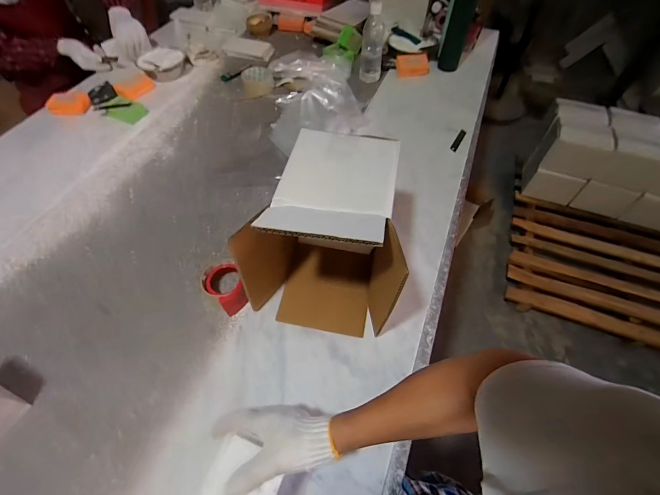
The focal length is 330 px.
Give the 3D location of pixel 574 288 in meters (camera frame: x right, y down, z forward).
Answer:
(1.189, 0.198, 1.601)

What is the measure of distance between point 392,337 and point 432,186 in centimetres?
37.4

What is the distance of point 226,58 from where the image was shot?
3.882 feet

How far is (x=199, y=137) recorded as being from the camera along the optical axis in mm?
925

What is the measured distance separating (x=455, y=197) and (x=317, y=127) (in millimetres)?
382

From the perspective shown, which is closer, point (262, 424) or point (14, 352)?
point (262, 424)

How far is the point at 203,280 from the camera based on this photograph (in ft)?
1.981

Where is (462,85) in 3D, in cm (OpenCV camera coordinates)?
(44.4, -54.4, 110.4)

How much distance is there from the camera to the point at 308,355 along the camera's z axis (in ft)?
1.846

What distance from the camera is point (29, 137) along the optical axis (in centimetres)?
90.4

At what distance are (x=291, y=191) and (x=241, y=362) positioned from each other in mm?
304

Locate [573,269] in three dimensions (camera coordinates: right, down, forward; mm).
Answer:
(1174, 108, 1586)

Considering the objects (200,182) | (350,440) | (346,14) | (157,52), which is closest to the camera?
(350,440)

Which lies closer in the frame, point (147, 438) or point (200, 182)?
point (147, 438)

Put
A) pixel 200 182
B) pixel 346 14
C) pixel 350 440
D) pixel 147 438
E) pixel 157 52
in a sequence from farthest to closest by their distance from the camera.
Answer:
pixel 346 14 → pixel 157 52 → pixel 200 182 → pixel 147 438 → pixel 350 440

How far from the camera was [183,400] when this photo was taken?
52.6 centimetres

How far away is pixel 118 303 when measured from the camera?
0.625 meters

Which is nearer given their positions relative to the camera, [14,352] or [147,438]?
[147,438]

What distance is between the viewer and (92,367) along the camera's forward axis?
1.838ft

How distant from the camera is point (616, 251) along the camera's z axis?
166.0 cm

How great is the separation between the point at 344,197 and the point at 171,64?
3.060ft

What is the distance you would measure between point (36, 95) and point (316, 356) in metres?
1.502

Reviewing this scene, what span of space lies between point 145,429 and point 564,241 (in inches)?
76.16
